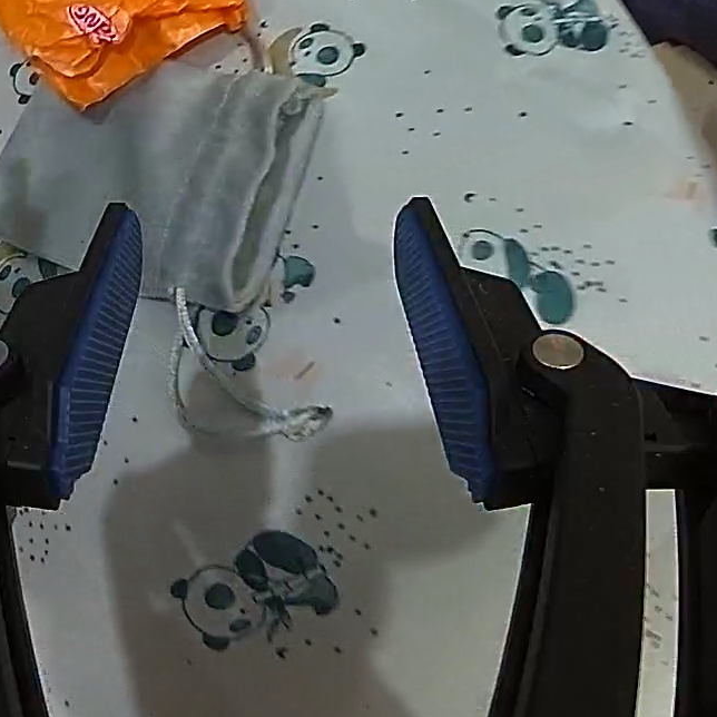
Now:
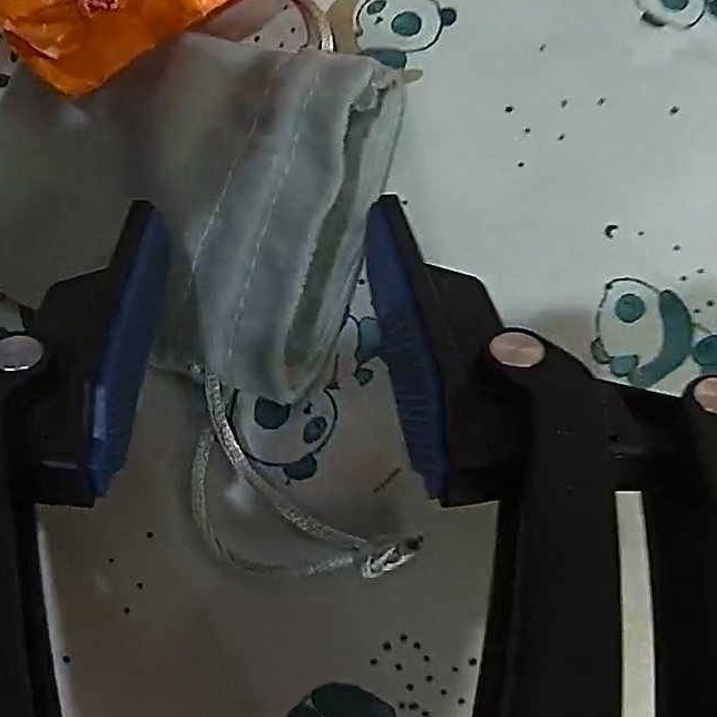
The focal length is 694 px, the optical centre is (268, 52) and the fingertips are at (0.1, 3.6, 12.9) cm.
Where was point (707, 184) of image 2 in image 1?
[548, 165]
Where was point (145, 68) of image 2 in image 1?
[135, 86]
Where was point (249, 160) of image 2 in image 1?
[209, 147]
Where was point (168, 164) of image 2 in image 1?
[152, 151]
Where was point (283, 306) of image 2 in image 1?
[230, 243]
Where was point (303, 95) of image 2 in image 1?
[248, 103]
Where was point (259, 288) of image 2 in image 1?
[216, 230]
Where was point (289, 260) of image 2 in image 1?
[235, 211]
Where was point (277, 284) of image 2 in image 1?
[227, 227]
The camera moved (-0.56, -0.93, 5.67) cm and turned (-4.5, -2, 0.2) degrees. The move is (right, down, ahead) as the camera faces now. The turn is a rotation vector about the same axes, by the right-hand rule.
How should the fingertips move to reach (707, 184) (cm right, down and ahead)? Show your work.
Match in image 1: (548, 165)
Lens distortion: too large to triangulate
Estimated depth ≈ 11.2 cm
Right of the camera ≈ 8.5 cm
Down from the camera ≈ 2.5 cm
From the fingertips = (right, down, depth) - fingertips = (8.5, 2.5, 11.2) - (0.1, 3.6, 12.9) = (8.4, -1.1, -1.7) cm
Would the fingertips close on that exact spot? no
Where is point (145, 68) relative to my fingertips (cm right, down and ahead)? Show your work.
Match in image 1: (135, 86)
Lens distortion: small
Corrected for the turn = (135, 86) rotated by (4.5, 2, -0.2) degrees = (160, 32)
Parallax in y = 32 - 68 = -36 px
Pixels from centre = 32 - 52 = -20 px
Depth = (focal length · move down - pixels from centre · move ahead) / parallax = (694 · (-0.93) - (-20) · 5.67) / (-36) = (-645.42 - (-113.4)) / (-36) = -532.02 / (-36) = 14.8 cm
Right of the camera = (x - centre x) · depth / focal length = (145 - 268) · 14.8 / 694 = -2.6 cm
Down from the camera = (y - centre y) · depth / focal length = (68 - 52) · 14.8 / 694 = 0.3 cm
From the fingertips = (right, down, depth) - fingertips = (-2.6, 0.3, 14.8) - (0.1, 3.6, 12.9) = (-2.7, -3.3, 1.9) cm
Would the fingertips close on that exact spot? no
